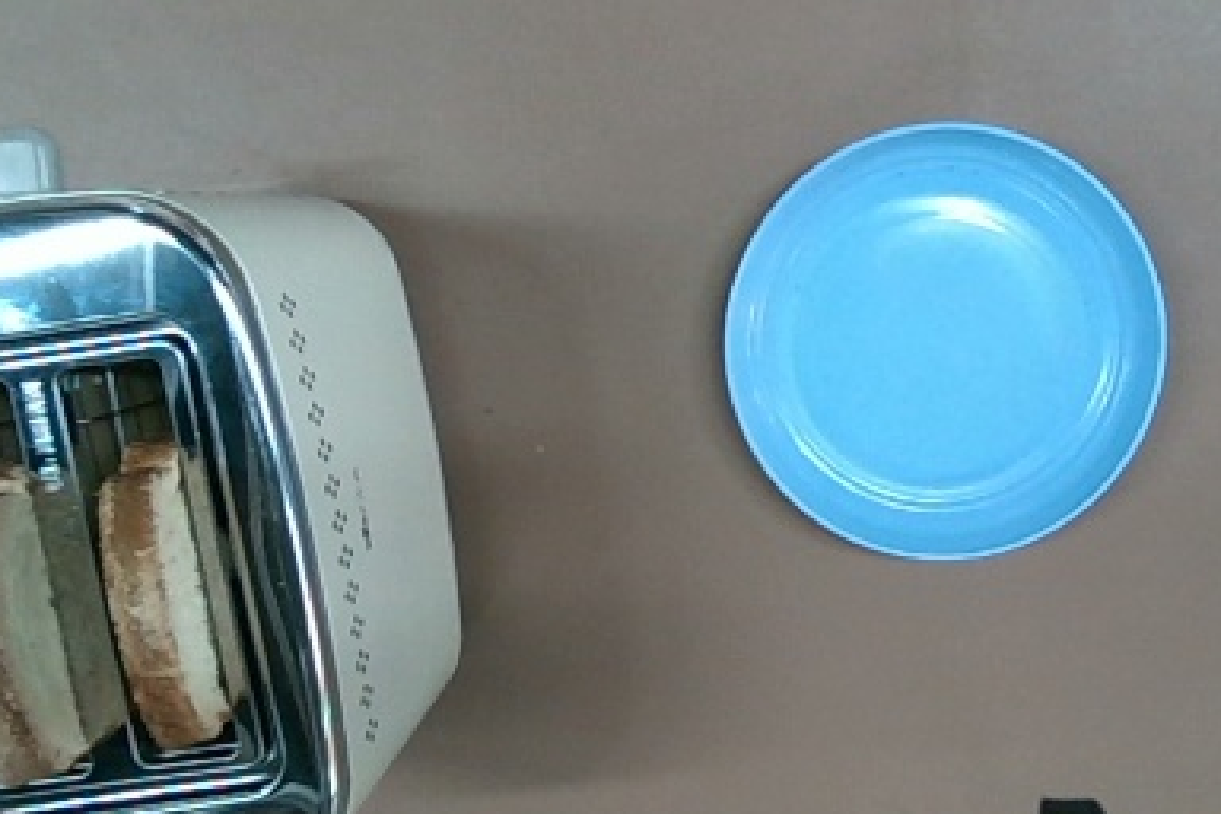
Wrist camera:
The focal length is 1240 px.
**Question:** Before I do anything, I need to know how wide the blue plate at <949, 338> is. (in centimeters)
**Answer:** 20.2

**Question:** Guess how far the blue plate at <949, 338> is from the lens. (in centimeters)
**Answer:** 57.0

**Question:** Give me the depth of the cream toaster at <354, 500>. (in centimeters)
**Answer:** 45.9

